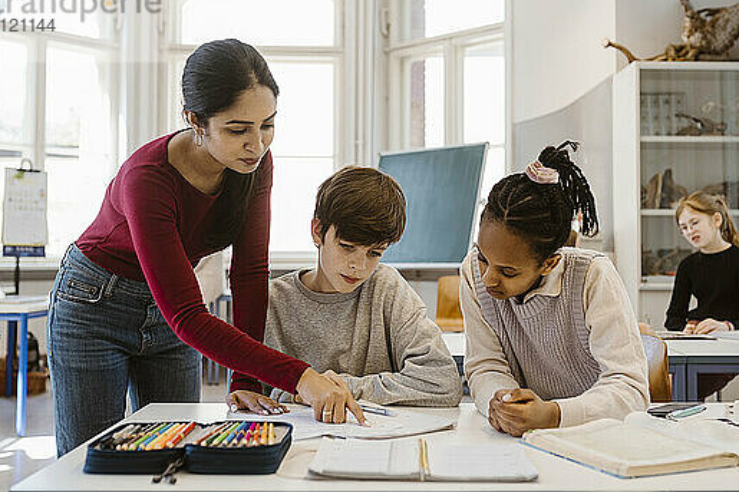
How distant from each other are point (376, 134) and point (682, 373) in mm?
4209

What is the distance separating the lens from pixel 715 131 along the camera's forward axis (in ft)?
14.9

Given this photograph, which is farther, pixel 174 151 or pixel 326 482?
pixel 174 151

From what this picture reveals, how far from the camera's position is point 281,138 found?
21.6 feet

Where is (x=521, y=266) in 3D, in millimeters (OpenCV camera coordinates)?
(255, 34, 1442)

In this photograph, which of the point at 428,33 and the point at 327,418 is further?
the point at 428,33

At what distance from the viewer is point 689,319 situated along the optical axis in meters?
3.61

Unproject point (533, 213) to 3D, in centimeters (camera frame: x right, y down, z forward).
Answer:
(27, -5, 143)

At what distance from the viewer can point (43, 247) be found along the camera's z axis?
5070mm

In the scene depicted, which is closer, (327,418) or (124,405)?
(327,418)

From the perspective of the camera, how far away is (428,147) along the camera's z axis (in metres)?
6.24

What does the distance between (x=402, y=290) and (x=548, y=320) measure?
0.29 meters

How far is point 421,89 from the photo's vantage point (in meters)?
6.39

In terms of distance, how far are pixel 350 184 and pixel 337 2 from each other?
516cm

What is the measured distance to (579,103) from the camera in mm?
5193

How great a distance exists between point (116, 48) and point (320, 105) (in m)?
1.54

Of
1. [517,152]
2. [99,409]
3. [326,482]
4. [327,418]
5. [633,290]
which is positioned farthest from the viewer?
[517,152]

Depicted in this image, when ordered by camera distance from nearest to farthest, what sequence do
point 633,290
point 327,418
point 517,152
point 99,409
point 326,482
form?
point 326,482 < point 327,418 < point 99,409 < point 633,290 < point 517,152

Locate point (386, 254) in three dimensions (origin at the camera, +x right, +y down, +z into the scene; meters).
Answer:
(0.11, 0.06, 5.69)

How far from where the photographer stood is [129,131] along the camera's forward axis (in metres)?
6.26

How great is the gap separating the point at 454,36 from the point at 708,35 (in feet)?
6.70

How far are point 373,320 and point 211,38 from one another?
5.35m

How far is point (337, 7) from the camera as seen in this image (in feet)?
21.2
